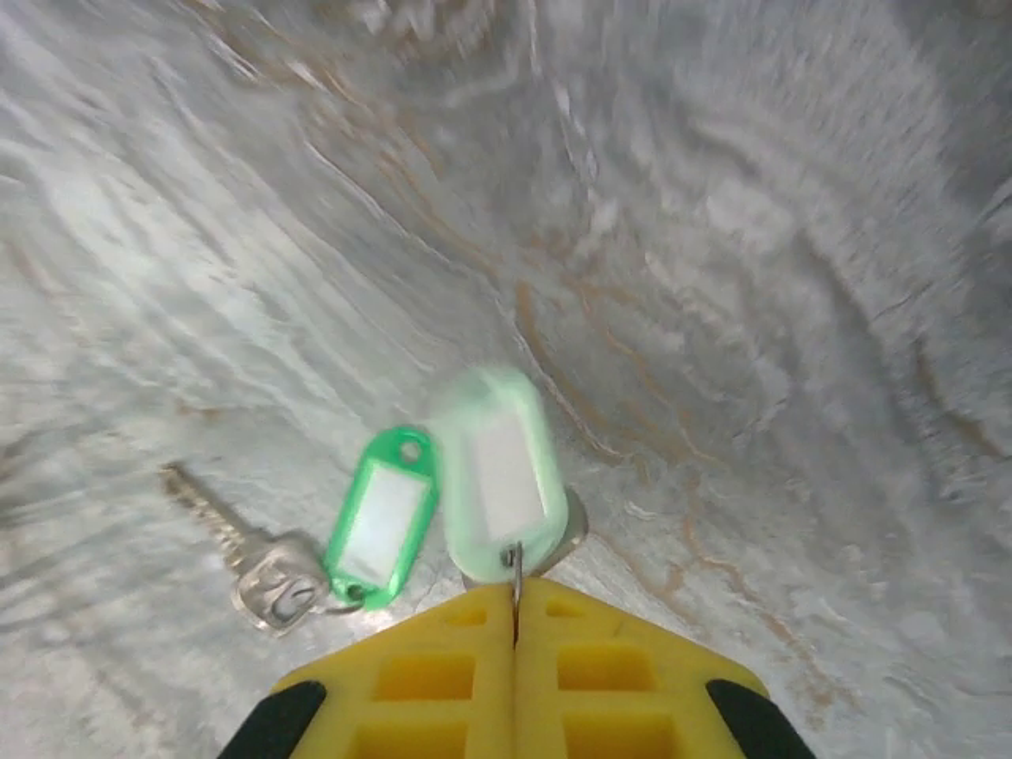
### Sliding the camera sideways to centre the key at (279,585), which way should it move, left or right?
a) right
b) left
b)

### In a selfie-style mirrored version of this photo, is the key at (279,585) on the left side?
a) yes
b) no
b)

